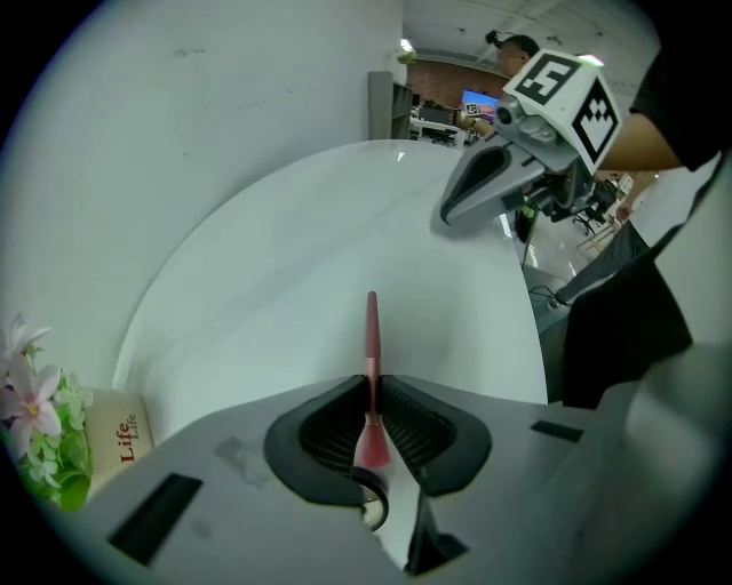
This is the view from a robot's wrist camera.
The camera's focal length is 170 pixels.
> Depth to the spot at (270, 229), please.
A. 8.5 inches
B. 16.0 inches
A. 8.5 inches
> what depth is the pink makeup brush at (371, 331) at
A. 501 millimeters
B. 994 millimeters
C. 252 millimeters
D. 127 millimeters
D. 127 millimeters
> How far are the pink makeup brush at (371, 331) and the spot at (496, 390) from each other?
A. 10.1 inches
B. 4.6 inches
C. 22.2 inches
B. 4.6 inches
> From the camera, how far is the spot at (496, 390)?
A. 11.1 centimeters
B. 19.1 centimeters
A. 11.1 centimeters
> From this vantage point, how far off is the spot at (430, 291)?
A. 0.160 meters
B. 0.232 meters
A. 0.160 meters
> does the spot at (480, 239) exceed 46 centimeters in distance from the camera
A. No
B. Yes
A. No
